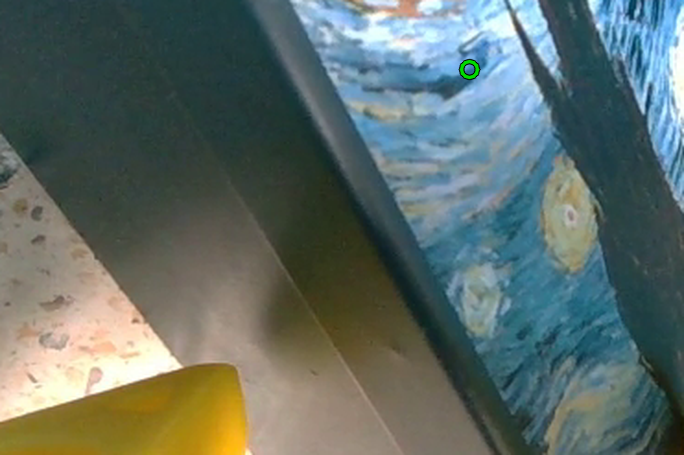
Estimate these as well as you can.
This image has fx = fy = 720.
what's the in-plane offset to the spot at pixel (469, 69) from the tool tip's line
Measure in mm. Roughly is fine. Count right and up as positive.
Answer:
(+0, +50)
